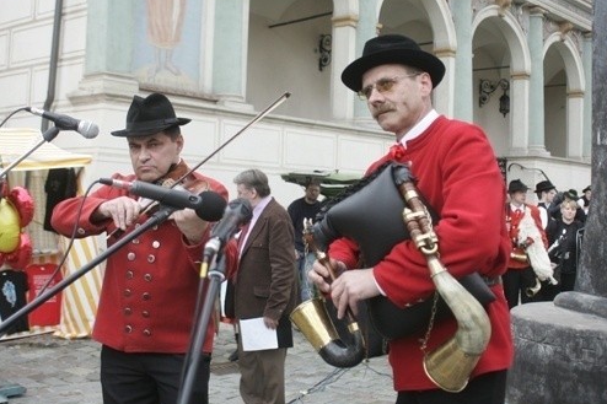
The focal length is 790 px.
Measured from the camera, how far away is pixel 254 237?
6745 mm

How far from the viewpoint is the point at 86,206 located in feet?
11.5

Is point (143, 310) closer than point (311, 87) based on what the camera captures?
Yes

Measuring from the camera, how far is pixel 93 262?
2516mm

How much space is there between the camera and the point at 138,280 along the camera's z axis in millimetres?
3468

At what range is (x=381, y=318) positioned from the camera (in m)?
2.52

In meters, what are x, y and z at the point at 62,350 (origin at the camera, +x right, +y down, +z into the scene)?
(-2.88, 1.77, 9.43)

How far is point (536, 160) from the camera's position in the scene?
21176 mm

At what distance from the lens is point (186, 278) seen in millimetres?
3490

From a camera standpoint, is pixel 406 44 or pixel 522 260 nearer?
pixel 406 44

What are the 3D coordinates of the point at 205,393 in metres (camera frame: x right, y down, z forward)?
(-0.44, 0.86, 3.57)

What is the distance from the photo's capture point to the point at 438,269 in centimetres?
229

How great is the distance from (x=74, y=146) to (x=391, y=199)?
9314mm

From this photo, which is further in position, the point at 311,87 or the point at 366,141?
the point at 311,87

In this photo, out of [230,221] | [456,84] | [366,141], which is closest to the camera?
[230,221]

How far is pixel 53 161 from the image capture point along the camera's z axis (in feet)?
30.8

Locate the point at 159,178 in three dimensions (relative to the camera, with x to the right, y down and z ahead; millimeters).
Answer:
(-643, -104, 3490)

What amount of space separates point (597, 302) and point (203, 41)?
9.61 meters

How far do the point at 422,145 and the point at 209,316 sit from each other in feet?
3.39

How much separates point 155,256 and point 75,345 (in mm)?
6788

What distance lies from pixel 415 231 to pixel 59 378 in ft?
21.4

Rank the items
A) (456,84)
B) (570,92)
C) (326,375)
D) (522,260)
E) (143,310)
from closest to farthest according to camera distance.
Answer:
(143,310) → (326,375) → (522,260) → (456,84) → (570,92)

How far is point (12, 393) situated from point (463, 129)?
5.94 m
